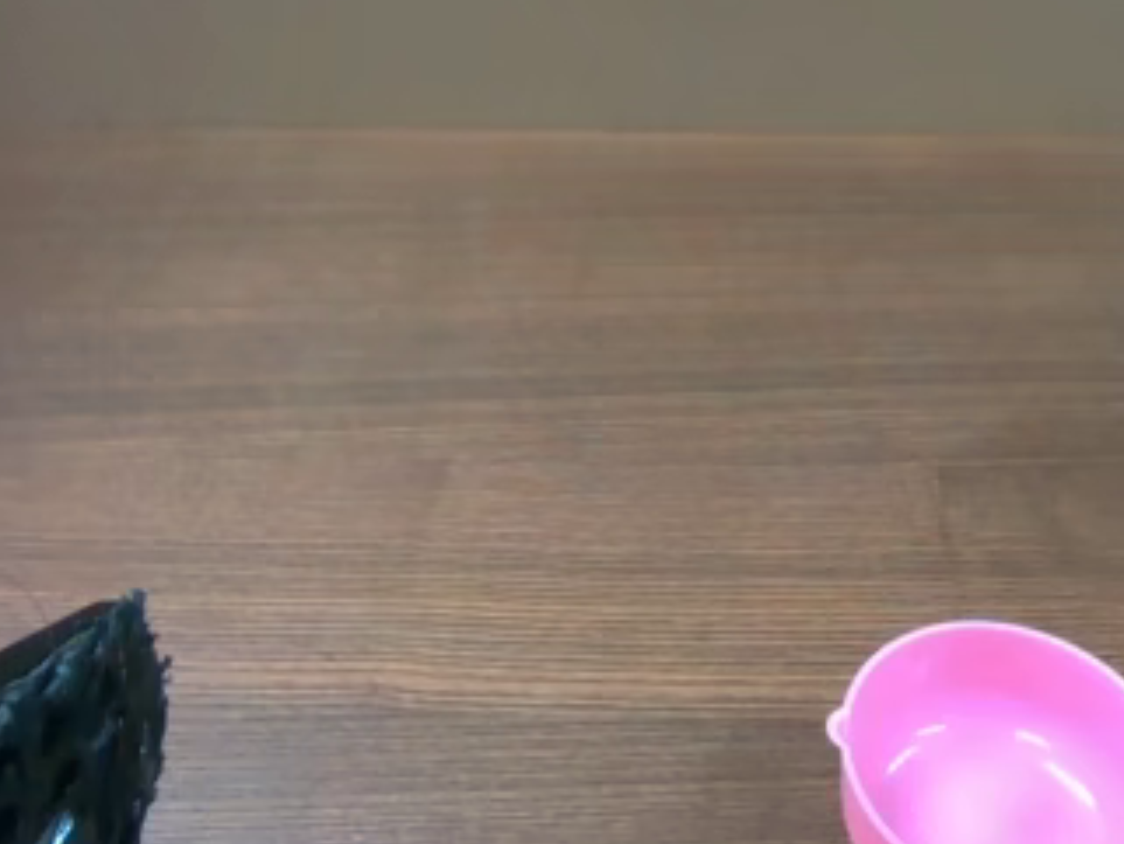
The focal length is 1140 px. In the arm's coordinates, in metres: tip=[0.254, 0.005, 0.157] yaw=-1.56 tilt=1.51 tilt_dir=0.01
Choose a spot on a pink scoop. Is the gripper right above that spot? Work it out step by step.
Pink scoop: at (1013, 772)
Spot straight below the gripper: below the image
Gap right in the image ≈ 0.072 m
Gap up in the image ≈ 0.108 m
Image right, in the arm's axes = (cos(yaw), sin(yaw)) = (cos(-1.56), sin(-1.56)) = (0.011, -1.000)
Image up, in the arm's axes = (-sin(yaw), cos(yaw)) = (1.000, 0.011)
Move = gap right · image right + gap up · image up = 0.072 · (0.011, -1.000) + 0.108 · (1.000, 0.011) = (0.109, -0.071) m
Goal = tip + move = (0.254, 0.005) + (0.109, -0.071) = (0.363, -0.066) m
Distance to move = √(0.109² + (-0.071)²) = 0.130 m
Lined up (within 0.02 m)? 0.130 ≥ 0.02, so no
